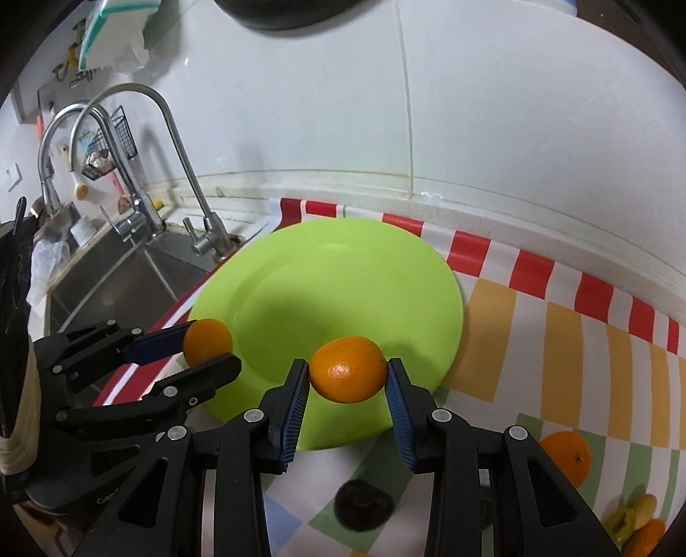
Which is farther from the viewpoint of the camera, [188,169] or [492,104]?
[188,169]

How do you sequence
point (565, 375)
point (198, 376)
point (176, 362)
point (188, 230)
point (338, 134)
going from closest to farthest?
point (198, 376)
point (565, 375)
point (176, 362)
point (338, 134)
point (188, 230)

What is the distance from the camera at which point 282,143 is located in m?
0.27

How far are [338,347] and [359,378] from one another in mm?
17

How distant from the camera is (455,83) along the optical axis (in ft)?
0.47

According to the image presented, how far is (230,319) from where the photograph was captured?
208 millimetres

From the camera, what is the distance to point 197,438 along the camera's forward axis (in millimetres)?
65

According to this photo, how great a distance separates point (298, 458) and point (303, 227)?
21.6 cm

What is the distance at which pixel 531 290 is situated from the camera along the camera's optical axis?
19.5 cm

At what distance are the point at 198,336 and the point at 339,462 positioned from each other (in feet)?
0.36

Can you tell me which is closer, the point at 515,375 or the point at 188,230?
the point at 515,375

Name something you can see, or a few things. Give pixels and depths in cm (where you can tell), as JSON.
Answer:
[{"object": "checked cloth", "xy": [558, 343], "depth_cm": 15.6}, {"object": "wire rack", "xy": [107, 146]}]

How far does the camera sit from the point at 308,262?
24.7 centimetres

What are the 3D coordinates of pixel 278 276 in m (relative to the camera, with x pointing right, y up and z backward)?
(-0.064, 0.017, -0.241)

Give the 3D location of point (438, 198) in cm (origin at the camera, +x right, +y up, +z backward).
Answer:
(8.7, 9.3, -23.1)

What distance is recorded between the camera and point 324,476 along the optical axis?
12.6cm

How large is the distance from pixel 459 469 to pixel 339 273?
0.634ft

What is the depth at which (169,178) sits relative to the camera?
448 mm
